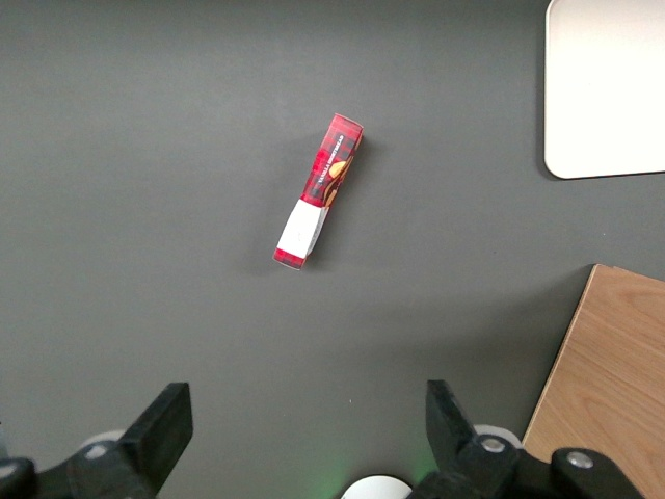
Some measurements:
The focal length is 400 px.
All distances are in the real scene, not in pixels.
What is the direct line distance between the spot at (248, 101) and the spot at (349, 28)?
Roughly 18.5cm
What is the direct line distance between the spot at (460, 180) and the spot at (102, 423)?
Roughly 75.3cm
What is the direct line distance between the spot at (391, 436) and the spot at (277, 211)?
Roughly 43.6cm
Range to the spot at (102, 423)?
Roughly 72.3cm
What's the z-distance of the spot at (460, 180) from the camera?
Roughly 62.7cm
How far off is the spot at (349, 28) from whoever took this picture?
Roughly 59.6cm
